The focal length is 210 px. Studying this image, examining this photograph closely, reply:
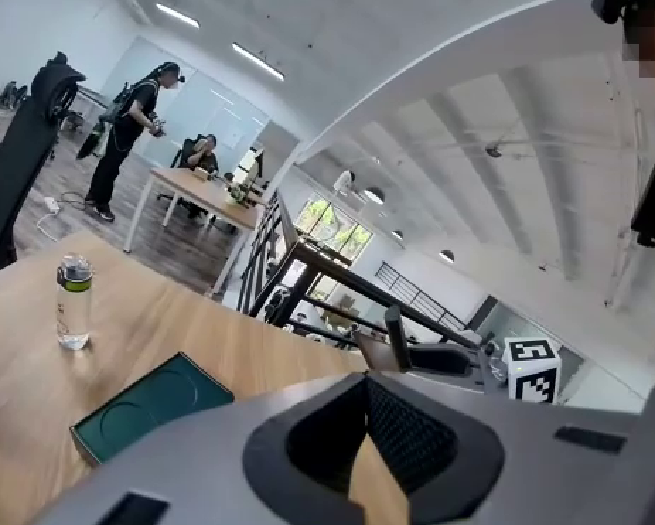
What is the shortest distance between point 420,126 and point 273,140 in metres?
3.24

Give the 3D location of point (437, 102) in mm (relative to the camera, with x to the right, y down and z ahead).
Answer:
(1594, -2469, 2539)

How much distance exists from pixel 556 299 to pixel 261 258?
20.250 feet

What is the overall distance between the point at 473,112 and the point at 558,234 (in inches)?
108.45

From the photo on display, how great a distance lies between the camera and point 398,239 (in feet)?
20.87

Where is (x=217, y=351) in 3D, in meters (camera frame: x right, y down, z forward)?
(-0.297, 0.233, 0.526)

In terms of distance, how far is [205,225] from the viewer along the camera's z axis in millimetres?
3325

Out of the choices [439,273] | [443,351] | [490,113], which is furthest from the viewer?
[439,273]

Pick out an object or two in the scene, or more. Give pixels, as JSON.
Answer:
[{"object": "green box", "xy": [152, 406]}]

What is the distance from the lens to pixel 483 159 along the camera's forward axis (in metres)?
2.82

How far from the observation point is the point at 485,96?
6.072 feet

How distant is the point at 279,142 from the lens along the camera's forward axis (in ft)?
15.34

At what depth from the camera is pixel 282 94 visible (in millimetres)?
4154

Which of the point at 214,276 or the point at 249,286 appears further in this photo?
the point at 214,276

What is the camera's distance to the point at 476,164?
10.032ft

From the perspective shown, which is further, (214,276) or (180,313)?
(214,276)

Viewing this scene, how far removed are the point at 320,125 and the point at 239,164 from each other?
204.4cm

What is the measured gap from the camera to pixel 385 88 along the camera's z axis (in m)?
1.22
